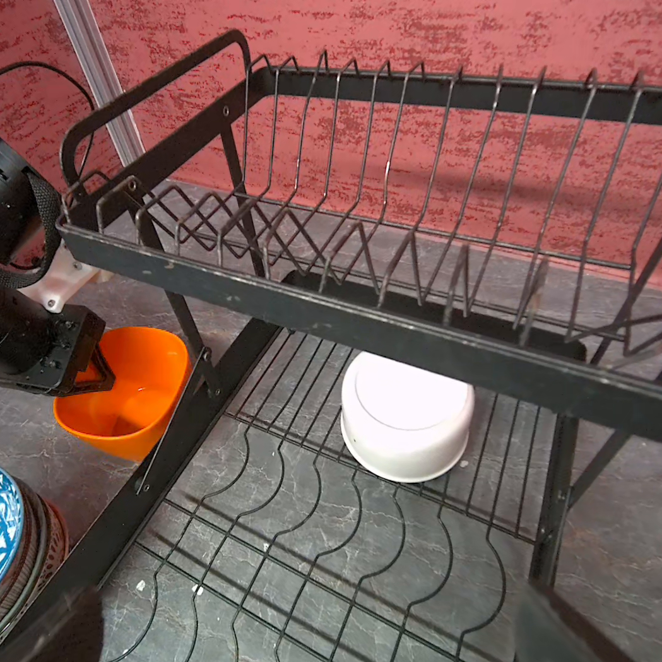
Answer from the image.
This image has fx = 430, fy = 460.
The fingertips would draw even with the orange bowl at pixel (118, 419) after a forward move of 295 mm.
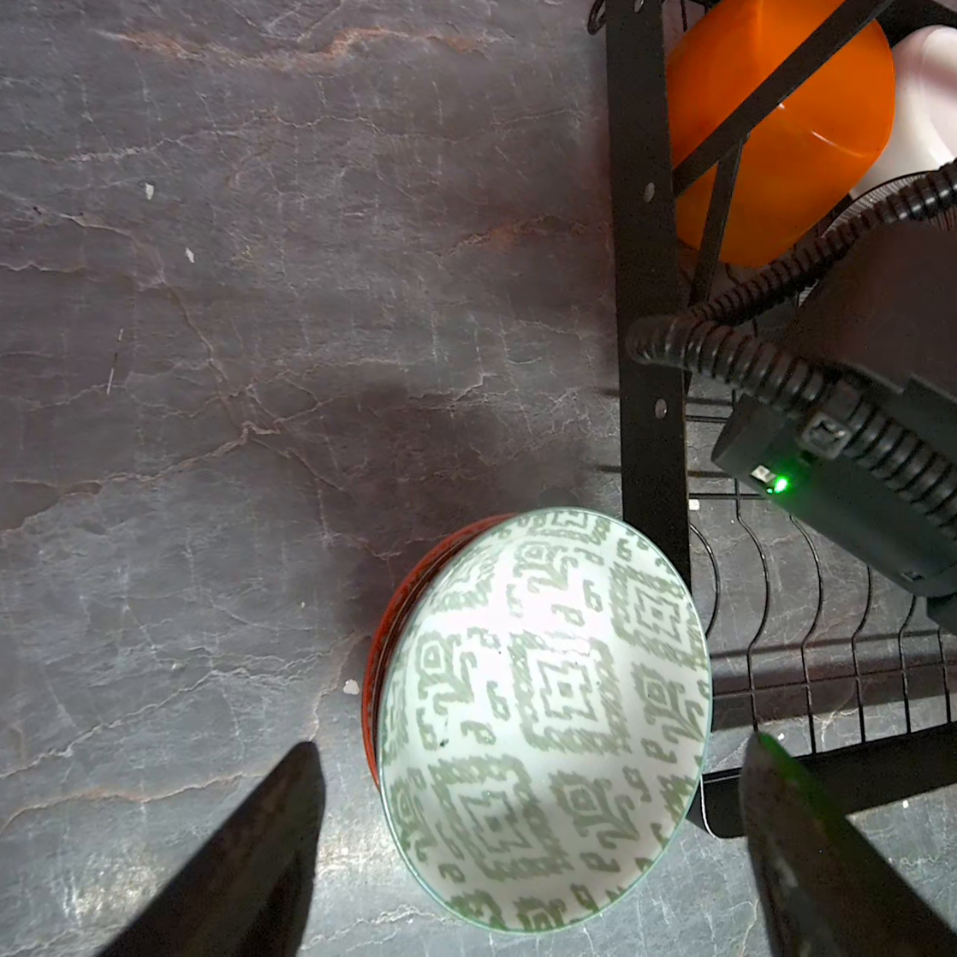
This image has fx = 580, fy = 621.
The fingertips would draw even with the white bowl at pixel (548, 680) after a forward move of 89 mm.
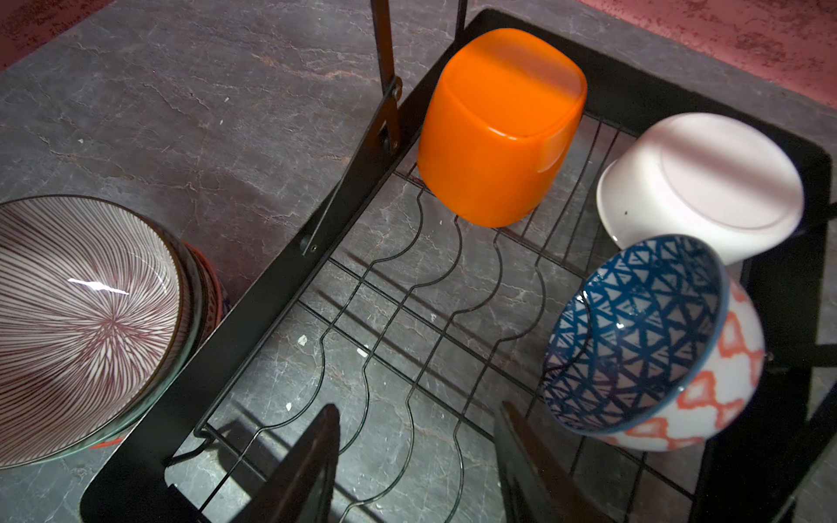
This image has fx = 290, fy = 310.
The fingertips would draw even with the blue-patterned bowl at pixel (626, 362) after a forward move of 86 mm.
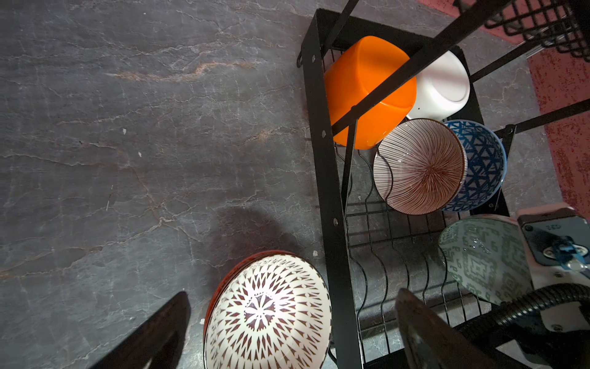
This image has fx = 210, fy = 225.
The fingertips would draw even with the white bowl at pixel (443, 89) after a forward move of 261 mm.
